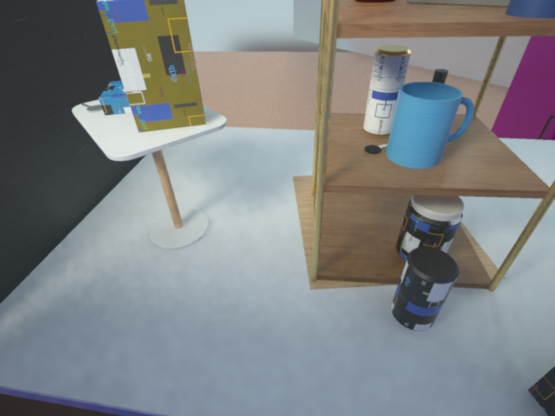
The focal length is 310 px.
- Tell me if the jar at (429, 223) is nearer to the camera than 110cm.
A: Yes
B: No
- A
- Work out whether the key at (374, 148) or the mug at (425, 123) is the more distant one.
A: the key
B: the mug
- A
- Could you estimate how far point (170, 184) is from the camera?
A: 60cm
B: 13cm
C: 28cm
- A
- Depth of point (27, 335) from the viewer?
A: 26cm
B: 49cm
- B
